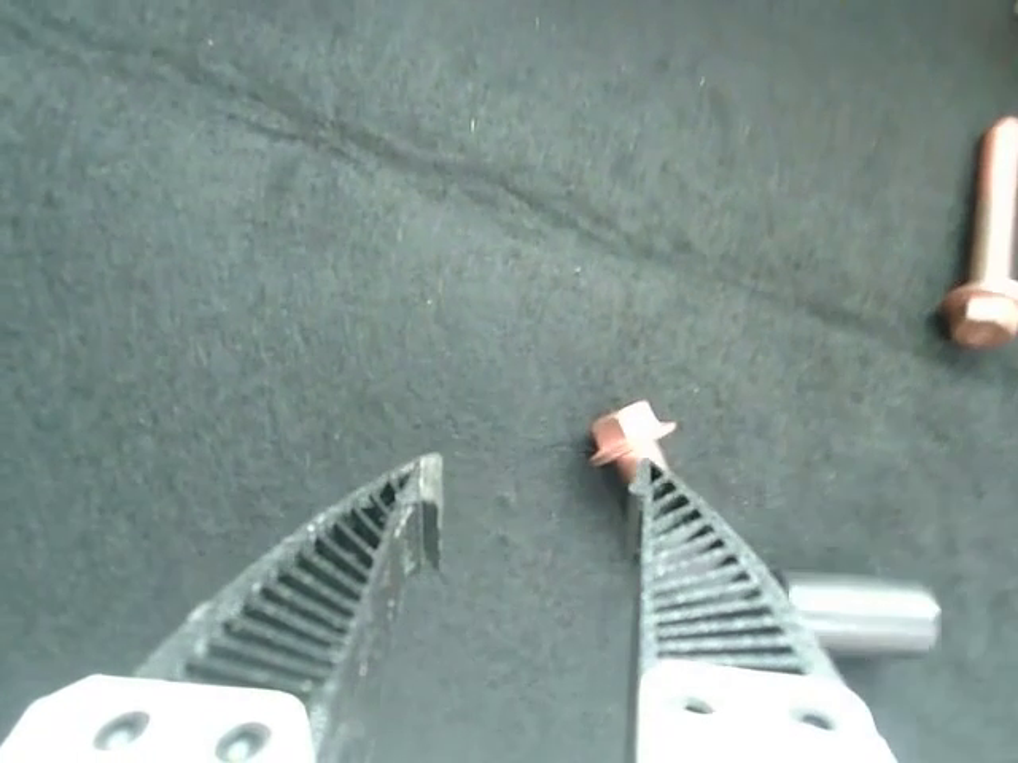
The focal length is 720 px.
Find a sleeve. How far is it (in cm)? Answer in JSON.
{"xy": [861, 612], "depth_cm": 15.7}
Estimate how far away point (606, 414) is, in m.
0.178
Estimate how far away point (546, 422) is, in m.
0.175
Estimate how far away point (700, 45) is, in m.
0.220
